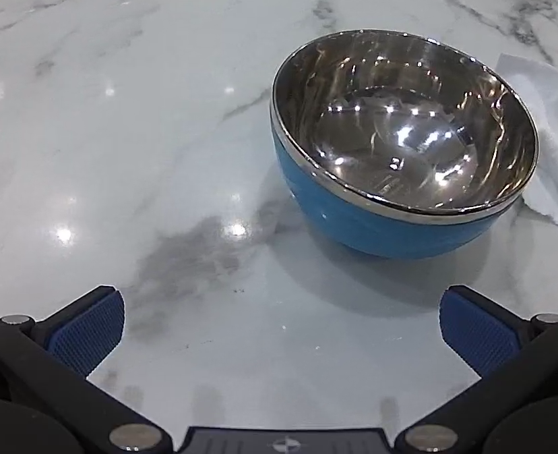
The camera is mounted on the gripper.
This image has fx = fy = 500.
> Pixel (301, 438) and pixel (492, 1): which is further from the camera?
Probably pixel (492, 1).
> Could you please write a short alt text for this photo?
A shiny metal-lined bowl with a blue outside sits in front of an open robotic gripper.
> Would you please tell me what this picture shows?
The picture shows a blue bowl with a shiny silver interior on a pale marbled surface, with the two dark fingers of a gripper at the lower edge and a piece of white paper or cloth at the right.
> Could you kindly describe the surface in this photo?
It is a glossy white surface with grey marble-like veining that reflects the lights above.
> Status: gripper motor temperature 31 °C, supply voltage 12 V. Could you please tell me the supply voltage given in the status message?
12 V
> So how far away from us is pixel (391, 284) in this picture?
Around 0.240 meters.
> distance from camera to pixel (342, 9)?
Looks like 0.398 meters.
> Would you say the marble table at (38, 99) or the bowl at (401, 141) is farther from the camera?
It would be the marble table.
